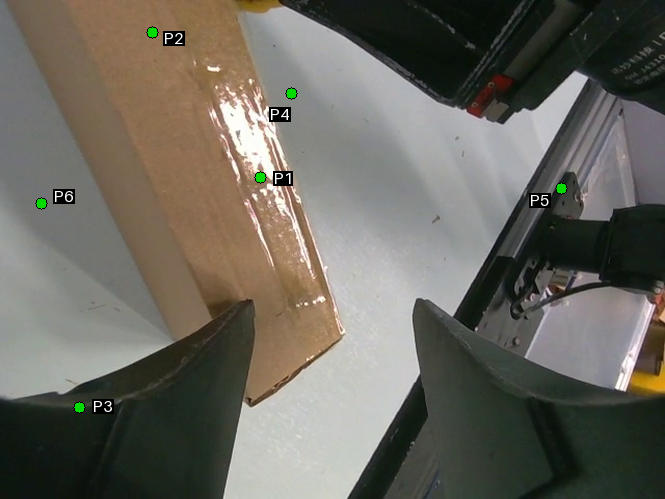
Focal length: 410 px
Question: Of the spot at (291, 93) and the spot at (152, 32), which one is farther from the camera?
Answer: the spot at (291, 93)

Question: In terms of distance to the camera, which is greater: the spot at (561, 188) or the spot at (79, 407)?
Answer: the spot at (561, 188)

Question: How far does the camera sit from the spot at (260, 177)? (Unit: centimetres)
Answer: 15 centimeters

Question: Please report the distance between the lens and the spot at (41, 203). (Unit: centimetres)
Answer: 18 centimeters

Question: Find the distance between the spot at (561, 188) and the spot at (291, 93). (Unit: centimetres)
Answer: 40 centimeters

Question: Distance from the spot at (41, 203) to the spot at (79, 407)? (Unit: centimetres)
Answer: 17 centimeters

